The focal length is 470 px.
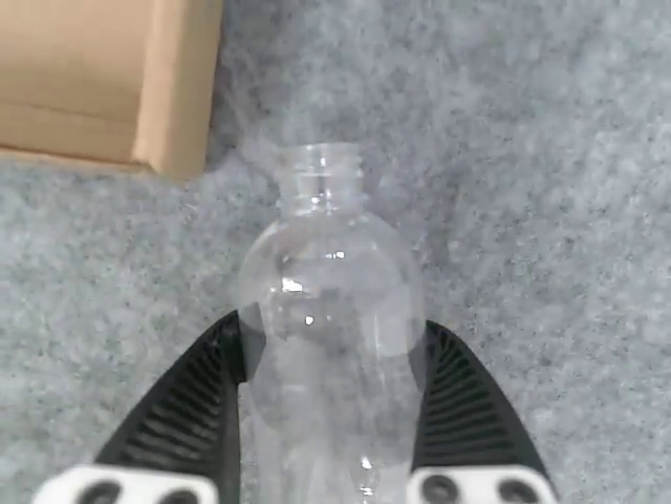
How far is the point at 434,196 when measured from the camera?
0.14 metres

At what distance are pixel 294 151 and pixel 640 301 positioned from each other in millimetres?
125

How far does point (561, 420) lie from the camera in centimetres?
16.0

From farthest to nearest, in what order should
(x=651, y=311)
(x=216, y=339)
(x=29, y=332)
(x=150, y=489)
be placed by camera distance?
(x=651, y=311) → (x=29, y=332) → (x=216, y=339) → (x=150, y=489)

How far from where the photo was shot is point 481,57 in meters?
0.14

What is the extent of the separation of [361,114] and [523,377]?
9.9cm

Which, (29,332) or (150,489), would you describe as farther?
(29,332)

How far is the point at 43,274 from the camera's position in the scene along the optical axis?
12.8 centimetres

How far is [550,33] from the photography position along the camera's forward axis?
141 mm

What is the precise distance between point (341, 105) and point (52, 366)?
0.355 feet

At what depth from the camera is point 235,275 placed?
13.5cm

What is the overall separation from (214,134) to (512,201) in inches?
3.55

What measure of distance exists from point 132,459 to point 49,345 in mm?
71

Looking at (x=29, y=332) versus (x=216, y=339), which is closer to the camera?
(x=216, y=339)

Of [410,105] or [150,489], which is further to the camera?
[410,105]

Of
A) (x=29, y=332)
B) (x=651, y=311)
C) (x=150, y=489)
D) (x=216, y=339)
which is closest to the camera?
(x=150, y=489)

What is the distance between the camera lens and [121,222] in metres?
0.13

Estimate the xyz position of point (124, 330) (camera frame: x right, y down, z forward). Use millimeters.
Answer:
(-62, 22, 133)

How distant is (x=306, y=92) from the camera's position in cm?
13.2

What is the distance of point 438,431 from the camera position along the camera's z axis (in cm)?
8.8

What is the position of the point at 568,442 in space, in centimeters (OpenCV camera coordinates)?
(7.6, 6.5, 16.2)

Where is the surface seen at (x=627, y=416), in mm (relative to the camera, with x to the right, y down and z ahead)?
(98, 57, 165)
